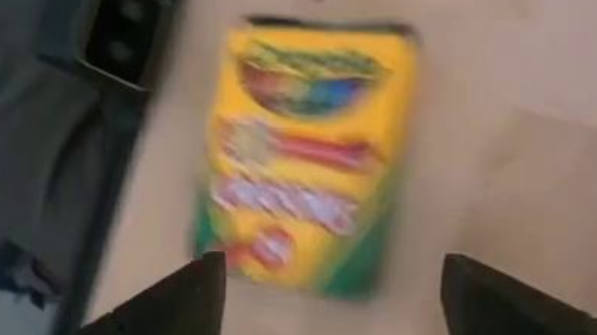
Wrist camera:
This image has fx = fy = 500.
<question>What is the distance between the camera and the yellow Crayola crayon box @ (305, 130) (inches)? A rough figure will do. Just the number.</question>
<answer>7</answer>
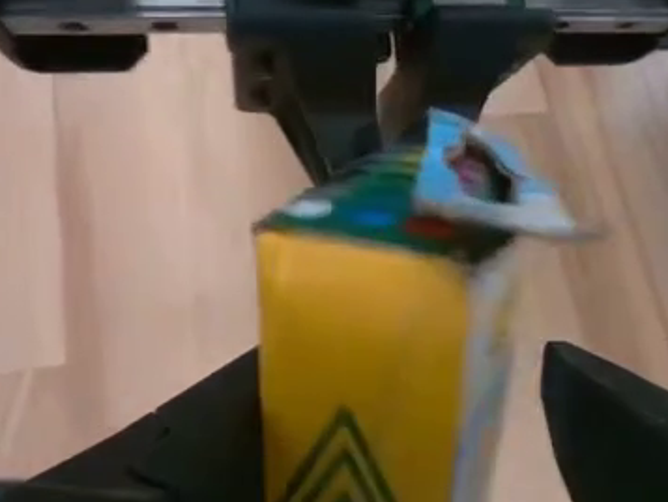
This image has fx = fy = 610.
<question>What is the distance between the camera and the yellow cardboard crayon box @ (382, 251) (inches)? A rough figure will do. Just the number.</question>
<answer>3</answer>
